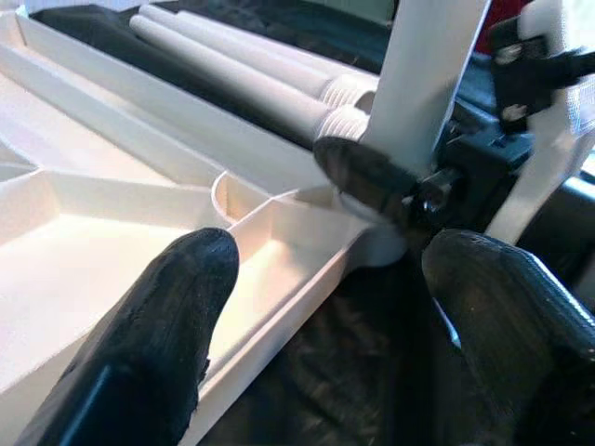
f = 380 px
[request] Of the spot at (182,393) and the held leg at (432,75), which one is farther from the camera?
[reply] held leg at (432,75)
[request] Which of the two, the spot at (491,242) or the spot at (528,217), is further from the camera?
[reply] spot at (528,217)
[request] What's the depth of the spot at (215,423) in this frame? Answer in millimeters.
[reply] 133
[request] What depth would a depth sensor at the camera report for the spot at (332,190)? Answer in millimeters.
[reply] 196
